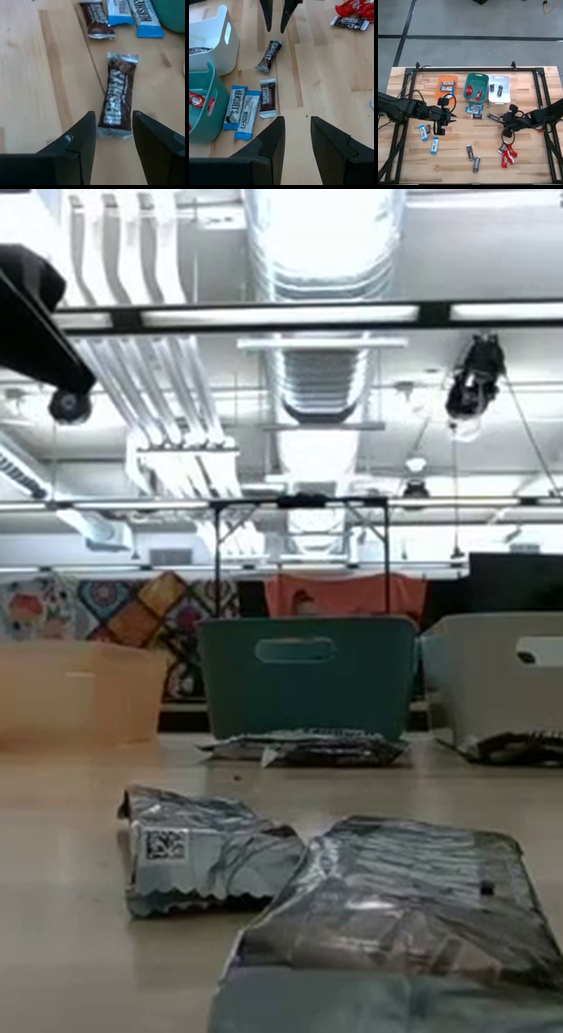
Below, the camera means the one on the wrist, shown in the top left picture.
From this vantage point, how far off is the dark-wrapped candy located at (x=116, y=98) (meters)? Use a full sentence.
In this image, the depth of the dark-wrapped candy located at (x=116, y=98) is roughly 0.143 meters.
How far off is the point at (x=155, y=8) from whoever took this picture (meters)? Use a full sentence.
The z-distance from the camera to the point at (x=155, y=8) is 0.208 meters.
What distance is the point at (x=105, y=37) from the camera at (meters)? Use a full sentence.
Measured from the camera, the point at (x=105, y=37) is 0.182 meters away.
